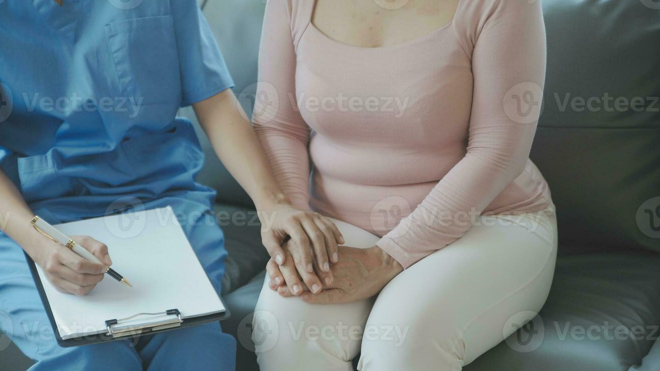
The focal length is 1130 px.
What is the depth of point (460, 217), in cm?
151.1
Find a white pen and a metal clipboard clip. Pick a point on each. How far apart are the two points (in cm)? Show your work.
White pen: pixel (71, 245), depth ≈ 142.8 cm
Metal clipboard clip: pixel (142, 327), depth ≈ 136.4 cm
Offset across the image ≈ 13.9 cm
Depth offset = 142.8 − 136.4 = 6.4 cm
Distance = √(offset across the image² + depth offset²) = √(13.9² + 6.4²) = 15.3 cm
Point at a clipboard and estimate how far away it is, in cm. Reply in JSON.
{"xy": [127, 319], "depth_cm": 137.3}
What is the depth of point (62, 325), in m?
1.356
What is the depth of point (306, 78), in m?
1.593
